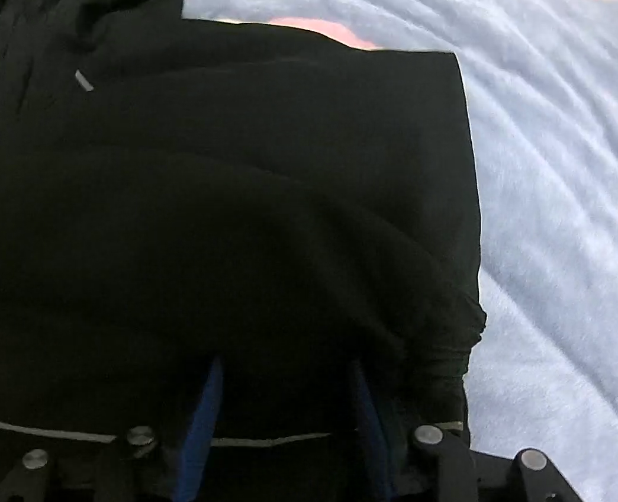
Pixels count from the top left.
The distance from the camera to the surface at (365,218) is 4.6 in.
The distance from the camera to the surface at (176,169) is 4.6 in.
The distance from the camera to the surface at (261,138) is 5.0 in.
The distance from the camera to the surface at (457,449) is 2.7 in.
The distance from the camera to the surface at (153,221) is 4.4 in.
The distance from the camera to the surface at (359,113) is 5.3 in.
